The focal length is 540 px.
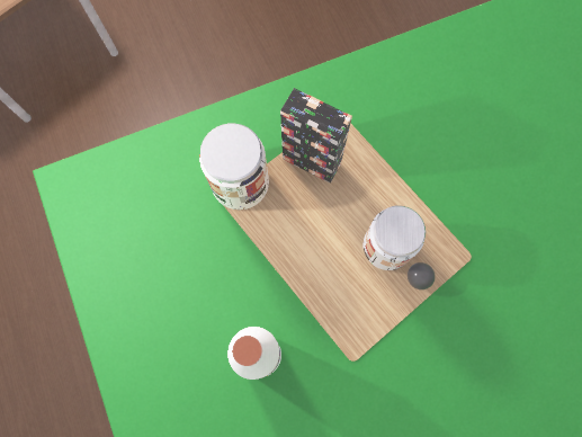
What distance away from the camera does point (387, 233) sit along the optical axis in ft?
2.348

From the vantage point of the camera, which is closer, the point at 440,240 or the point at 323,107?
the point at 323,107

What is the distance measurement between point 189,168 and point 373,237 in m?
0.313

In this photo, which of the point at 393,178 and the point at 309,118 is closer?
the point at 309,118

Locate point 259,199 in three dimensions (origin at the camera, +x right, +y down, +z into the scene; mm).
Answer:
(-47, -28, 821)

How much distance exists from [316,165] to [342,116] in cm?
12.8

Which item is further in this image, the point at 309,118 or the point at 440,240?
the point at 440,240

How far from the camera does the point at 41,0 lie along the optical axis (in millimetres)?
2028

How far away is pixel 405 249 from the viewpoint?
0.710 meters

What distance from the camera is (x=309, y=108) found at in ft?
2.261

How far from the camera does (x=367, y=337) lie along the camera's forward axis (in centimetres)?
78.3

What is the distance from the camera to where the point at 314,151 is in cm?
75.6

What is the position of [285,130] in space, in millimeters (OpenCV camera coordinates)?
(-8, -121, 739)

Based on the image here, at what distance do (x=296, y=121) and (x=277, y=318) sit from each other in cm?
28.8

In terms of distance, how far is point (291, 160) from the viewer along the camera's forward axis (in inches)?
33.04

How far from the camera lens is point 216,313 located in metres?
0.795

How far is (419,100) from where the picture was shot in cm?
88.3

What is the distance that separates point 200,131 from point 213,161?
0.578 feet

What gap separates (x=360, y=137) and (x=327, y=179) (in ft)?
0.305

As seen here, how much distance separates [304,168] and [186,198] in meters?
0.188

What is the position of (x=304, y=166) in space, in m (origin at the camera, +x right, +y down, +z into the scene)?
(0.021, -0.080, 0.831)
